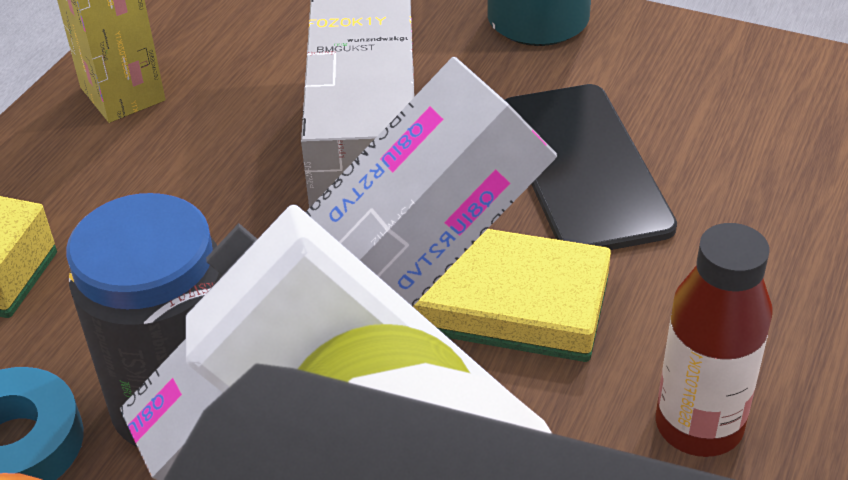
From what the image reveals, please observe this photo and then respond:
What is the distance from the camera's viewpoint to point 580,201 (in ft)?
2.471

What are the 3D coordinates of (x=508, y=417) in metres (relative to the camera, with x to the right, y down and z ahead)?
(0.020, 0.041, 0.295)

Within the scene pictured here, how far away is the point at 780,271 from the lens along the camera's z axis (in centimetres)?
71.9

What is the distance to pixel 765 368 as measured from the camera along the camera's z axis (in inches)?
26.31

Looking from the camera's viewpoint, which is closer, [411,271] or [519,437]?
[519,437]

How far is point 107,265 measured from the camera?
22.25 inches

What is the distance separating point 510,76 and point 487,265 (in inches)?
8.10

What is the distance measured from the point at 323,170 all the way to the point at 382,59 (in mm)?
79

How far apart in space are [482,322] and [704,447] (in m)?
0.131

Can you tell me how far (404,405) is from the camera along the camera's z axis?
256 millimetres

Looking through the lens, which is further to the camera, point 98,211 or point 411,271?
point 98,211

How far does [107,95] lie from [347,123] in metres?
0.216

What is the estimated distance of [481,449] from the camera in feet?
0.796

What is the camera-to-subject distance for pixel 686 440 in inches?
24.58

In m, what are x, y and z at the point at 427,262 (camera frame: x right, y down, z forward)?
(0.001, 0.009, 0.487)

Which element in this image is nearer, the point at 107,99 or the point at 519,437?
the point at 519,437

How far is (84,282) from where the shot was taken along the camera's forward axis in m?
0.562

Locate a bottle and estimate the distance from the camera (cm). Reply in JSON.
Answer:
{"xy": [715, 343], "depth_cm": 57.2}
